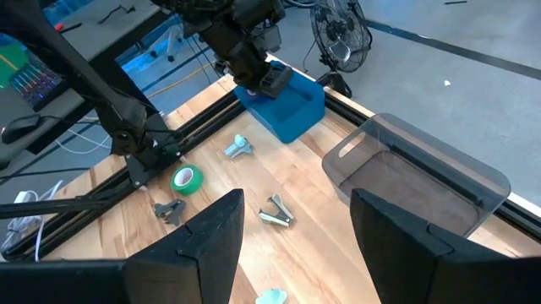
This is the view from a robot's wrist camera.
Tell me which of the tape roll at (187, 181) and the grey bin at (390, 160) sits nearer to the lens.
The grey bin is in front.
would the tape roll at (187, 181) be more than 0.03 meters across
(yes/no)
yes
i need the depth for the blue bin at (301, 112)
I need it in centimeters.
52 centimeters from the camera.
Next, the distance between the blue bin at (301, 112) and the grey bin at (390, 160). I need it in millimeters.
179 millimeters or so.
